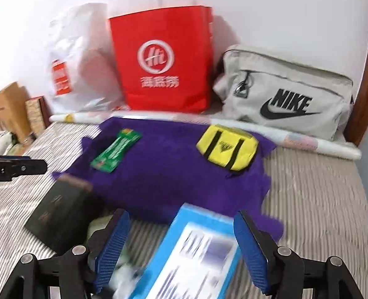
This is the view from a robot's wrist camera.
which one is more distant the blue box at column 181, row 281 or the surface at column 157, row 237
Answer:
The surface at column 157, row 237, by depth.
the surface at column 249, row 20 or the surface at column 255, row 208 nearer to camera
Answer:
Closer: the surface at column 255, row 208
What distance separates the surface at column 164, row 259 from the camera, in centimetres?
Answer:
17.8cm or so.
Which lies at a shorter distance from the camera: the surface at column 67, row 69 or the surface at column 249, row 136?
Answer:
Closer: the surface at column 249, row 136
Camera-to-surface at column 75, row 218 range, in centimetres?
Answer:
22.6cm, roughly.
